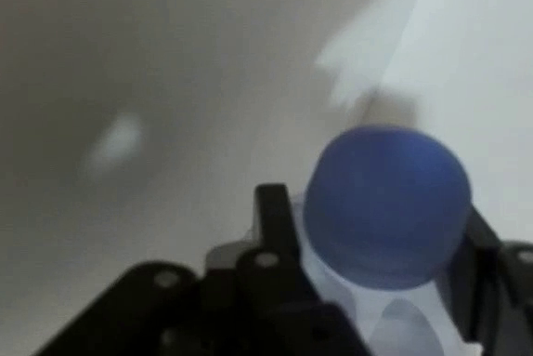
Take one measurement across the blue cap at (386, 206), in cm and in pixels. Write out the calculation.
Physical size ≈ 3.7 cm
Endpoints: (355, 283), (417, 132)
Size in the image = √((417 - 355)² + (283 - 132)²) = 163 px
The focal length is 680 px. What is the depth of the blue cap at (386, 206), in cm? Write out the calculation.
Distance from the camera = focal length · physical size / size in the image = 680 · 3.7 / 163 = 15.4 cm
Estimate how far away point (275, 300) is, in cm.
11.2
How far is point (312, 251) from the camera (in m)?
0.152
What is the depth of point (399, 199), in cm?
14.7
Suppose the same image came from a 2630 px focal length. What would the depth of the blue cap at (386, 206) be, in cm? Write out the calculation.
Distance from the camera = focal length · physical size / size in the image = 2630 · 3.7 / 163 = 59.7 cm
